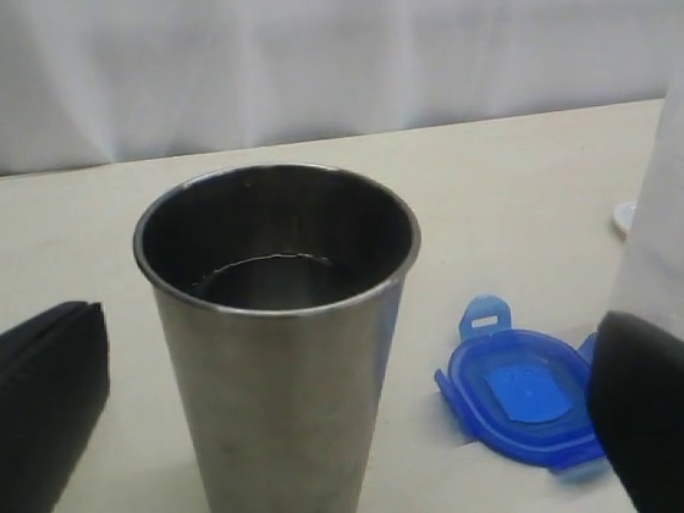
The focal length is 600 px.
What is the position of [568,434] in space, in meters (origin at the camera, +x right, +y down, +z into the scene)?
(0.111, 0.086, 0.300)

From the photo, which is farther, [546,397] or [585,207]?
[585,207]

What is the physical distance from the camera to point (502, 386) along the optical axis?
32.6cm

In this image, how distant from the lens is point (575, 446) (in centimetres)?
29.3

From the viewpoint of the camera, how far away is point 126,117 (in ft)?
1.719

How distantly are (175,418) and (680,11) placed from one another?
0.682m

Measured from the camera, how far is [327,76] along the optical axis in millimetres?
561

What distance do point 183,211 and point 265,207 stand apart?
0.033 m

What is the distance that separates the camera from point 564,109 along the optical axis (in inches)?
26.87

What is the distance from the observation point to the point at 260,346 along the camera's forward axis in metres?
0.162

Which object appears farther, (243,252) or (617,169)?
(617,169)

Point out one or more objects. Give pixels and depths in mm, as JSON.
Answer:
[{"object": "lid", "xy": [524, 395], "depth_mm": 321}]

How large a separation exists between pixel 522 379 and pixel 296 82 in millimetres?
350

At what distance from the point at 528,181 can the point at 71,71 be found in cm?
39.4

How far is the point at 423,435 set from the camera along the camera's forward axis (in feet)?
0.992

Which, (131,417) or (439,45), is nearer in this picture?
(131,417)

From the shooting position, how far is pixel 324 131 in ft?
1.952

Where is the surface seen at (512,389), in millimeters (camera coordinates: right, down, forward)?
(91, 70, 324)
